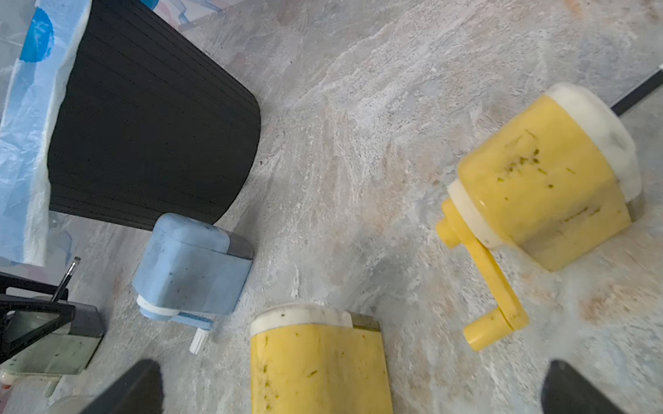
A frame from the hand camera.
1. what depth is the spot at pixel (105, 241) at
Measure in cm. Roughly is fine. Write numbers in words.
Sixty-one centimetres.
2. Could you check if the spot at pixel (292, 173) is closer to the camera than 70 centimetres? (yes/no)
Yes.
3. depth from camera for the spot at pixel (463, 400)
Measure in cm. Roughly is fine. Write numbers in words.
Twenty-three centimetres.
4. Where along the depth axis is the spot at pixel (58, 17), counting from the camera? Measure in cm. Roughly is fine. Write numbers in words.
Twenty-three centimetres.
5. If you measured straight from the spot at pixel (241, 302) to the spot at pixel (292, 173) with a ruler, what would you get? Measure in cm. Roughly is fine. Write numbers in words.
Twelve centimetres.
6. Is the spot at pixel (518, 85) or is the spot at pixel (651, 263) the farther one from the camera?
The spot at pixel (518, 85).
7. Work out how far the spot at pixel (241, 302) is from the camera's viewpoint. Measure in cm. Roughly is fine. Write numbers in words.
Thirty-seven centimetres.
